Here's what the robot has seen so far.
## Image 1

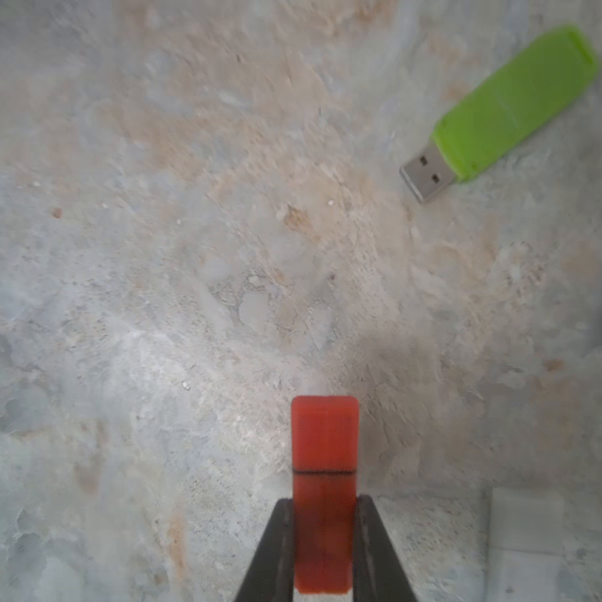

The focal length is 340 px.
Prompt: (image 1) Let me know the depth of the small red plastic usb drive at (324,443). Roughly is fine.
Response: approx. 83mm

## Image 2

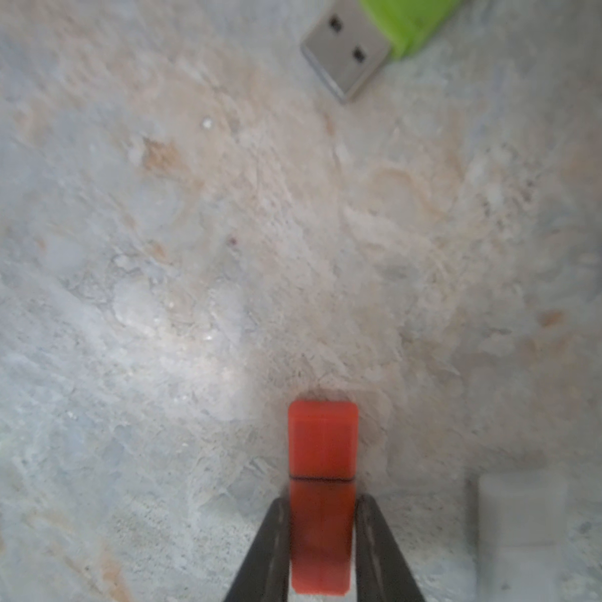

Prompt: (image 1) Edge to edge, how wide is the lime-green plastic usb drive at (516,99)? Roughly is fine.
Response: approx. 19mm

